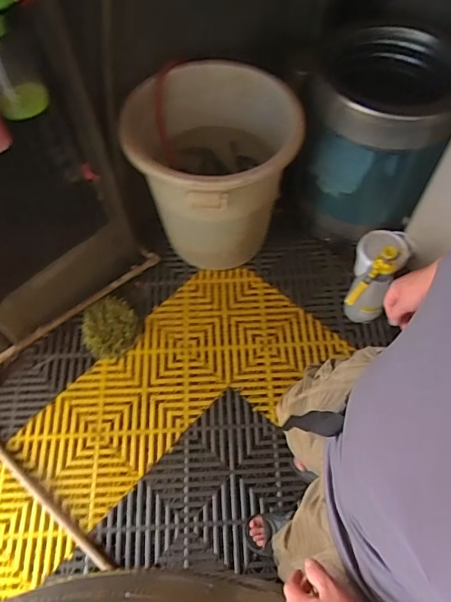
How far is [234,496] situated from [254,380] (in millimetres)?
373

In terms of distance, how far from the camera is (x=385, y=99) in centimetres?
132.6

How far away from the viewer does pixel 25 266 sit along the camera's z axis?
1.415 metres

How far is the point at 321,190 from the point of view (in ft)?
5.367

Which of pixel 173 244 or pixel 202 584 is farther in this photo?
pixel 173 244

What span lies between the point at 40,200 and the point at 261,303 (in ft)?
2.712

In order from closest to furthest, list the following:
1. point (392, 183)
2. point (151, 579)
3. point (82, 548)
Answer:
point (151, 579)
point (82, 548)
point (392, 183)

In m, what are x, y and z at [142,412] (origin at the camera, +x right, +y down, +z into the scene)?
(-0.271, 0.365, 1.510)

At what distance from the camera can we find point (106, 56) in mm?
1546

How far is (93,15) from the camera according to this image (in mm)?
1358

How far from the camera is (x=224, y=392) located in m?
1.524

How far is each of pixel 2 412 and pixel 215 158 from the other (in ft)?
3.788

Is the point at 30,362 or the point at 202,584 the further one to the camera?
the point at 30,362

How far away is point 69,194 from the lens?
135.0 centimetres

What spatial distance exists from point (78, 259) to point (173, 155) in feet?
1.723

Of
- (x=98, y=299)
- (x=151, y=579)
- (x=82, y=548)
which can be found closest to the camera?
(x=151, y=579)

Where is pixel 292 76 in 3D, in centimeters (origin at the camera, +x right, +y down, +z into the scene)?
(25.0, -83.2, 171.4)

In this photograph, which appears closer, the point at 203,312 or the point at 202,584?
the point at 202,584

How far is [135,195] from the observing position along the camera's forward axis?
1639mm

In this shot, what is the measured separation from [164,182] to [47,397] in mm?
807

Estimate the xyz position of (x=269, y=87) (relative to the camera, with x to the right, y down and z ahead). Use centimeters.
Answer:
(14.6, -70.7, 152.9)

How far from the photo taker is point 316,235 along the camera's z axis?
182.6 centimetres

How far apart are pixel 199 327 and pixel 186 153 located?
0.649 m
